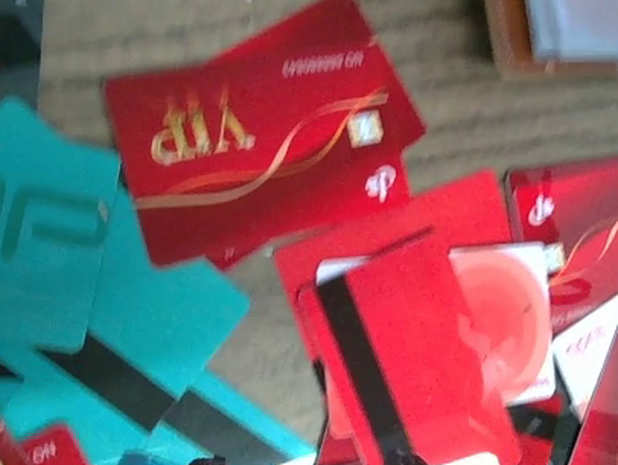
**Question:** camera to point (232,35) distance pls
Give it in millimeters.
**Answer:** roughly 180 mm

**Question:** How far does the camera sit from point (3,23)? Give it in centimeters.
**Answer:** roughly 15.9 cm

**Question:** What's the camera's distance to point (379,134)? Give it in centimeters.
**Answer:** roughly 19.4 cm

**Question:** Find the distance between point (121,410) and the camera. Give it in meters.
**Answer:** roughly 0.160 m

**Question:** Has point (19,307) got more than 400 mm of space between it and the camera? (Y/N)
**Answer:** N

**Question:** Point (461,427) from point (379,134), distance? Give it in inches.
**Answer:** roughly 3.9 in

